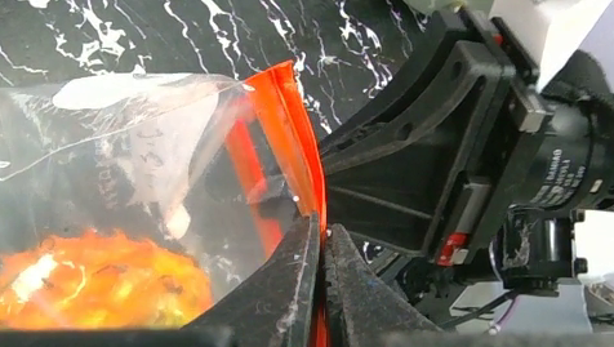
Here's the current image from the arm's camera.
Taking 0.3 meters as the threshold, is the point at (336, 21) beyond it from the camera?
Yes.

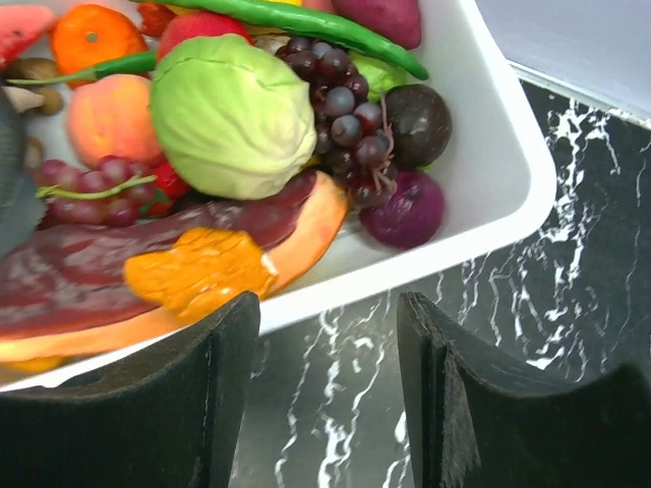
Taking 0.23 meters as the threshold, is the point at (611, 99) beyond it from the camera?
Yes.

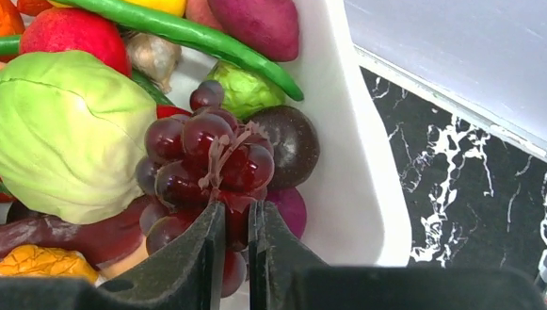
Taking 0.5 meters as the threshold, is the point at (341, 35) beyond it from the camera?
No.

